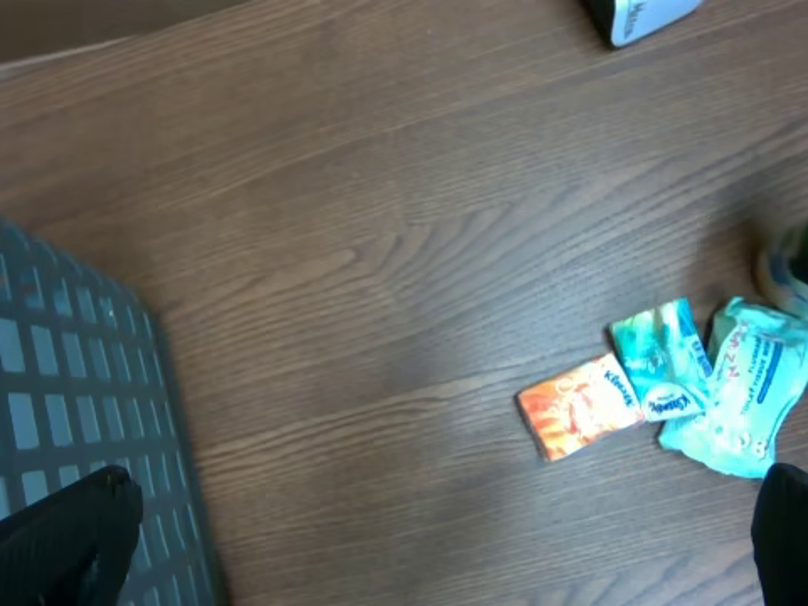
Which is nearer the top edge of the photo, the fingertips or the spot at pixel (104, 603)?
the fingertips

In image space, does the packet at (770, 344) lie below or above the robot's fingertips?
above

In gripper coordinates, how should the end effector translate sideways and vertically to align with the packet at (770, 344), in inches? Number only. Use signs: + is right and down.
(9.2, 4.6)

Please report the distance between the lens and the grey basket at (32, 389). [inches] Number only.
10.0

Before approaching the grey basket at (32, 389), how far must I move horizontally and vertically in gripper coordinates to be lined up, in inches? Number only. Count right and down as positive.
(-7.3, 3.0)

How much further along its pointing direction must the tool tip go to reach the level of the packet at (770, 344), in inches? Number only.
9.9

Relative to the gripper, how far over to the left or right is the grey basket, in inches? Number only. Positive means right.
-7.3

